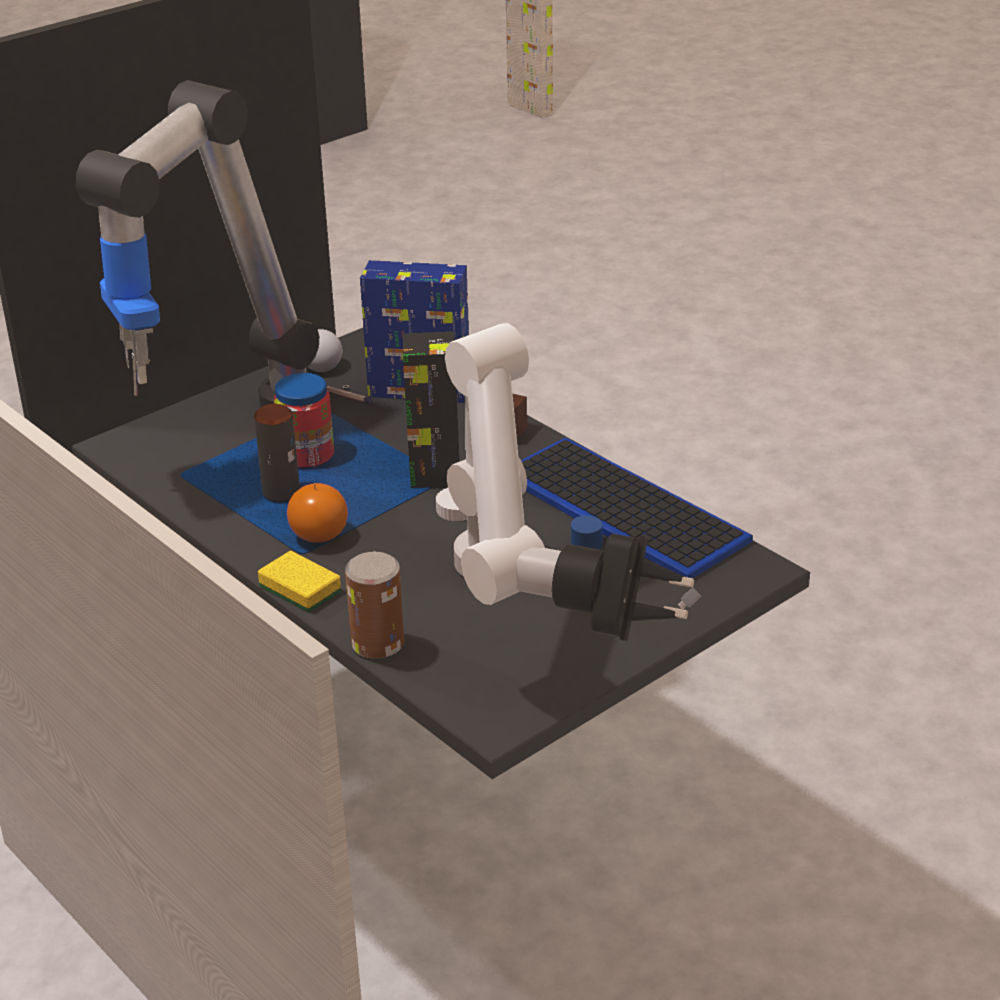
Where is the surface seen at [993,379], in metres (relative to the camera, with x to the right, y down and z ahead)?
(1.130, -0.276, 4.100)

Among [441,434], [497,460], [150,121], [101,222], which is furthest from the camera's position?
[150,121]

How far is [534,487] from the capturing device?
2513 mm

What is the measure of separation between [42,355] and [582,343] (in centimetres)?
183.1

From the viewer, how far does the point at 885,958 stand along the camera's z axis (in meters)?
2.66

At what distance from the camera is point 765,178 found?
508.6 cm

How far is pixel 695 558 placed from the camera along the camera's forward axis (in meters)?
2.35

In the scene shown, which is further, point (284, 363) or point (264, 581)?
point (284, 363)

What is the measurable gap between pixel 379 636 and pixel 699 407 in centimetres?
196.0

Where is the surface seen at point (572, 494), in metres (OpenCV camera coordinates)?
(0.101, -0.008, 2.491)

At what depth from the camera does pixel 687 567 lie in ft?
7.68

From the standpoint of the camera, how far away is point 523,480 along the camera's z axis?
230.1cm

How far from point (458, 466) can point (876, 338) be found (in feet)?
7.35

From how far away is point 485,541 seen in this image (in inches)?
82.04

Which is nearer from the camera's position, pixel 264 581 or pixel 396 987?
pixel 264 581

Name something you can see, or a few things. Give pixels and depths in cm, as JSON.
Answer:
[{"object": "box", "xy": [407, 310], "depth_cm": 266.8}]

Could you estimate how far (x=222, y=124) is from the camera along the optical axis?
237.0 cm

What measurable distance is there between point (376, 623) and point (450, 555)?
0.25 meters
